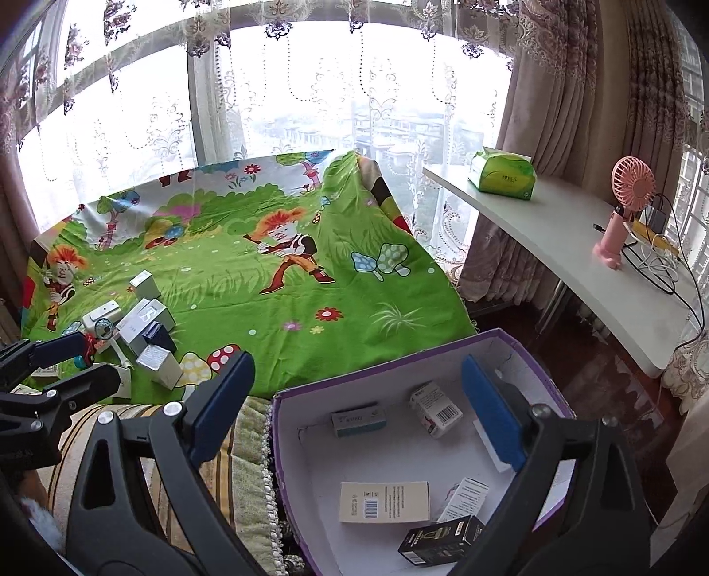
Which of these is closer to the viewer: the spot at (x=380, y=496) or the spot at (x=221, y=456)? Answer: The spot at (x=221, y=456)
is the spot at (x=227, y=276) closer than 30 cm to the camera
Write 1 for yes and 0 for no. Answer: 0
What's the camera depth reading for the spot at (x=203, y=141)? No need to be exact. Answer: 61 cm
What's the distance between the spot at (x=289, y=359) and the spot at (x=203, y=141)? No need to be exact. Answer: 67 cm
